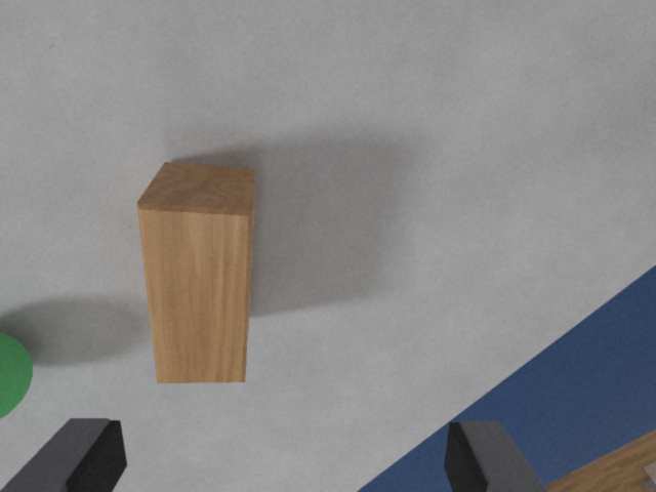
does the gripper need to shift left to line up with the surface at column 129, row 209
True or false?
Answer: true
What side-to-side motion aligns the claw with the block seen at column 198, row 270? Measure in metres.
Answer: left: 0.036
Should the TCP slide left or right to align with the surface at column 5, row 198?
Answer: left
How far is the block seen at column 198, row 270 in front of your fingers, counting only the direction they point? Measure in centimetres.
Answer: 6.6
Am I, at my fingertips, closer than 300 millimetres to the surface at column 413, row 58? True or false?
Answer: true
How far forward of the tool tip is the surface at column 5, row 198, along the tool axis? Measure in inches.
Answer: 3.8
